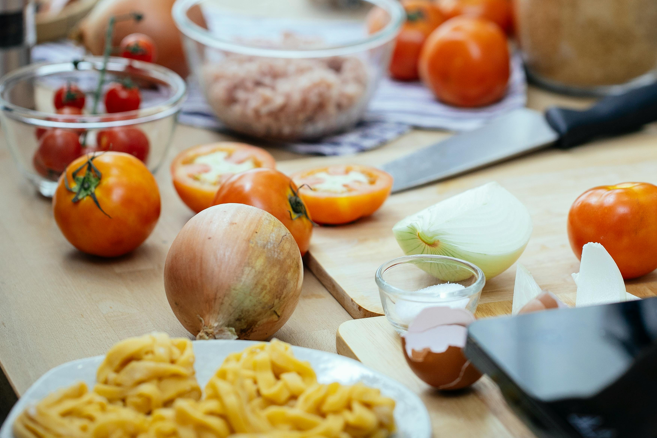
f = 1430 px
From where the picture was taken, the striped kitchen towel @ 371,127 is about 114.0 centimetres away.
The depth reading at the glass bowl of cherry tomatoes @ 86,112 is 105.5 centimetres.
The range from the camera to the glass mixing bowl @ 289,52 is 108.5 centimetres.
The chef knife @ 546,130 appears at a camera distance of 110.4 centimetres.
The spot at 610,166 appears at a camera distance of 108.3 centimetres.
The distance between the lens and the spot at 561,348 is 76.3 centimetres.
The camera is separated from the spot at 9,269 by 92.2 centimetres.
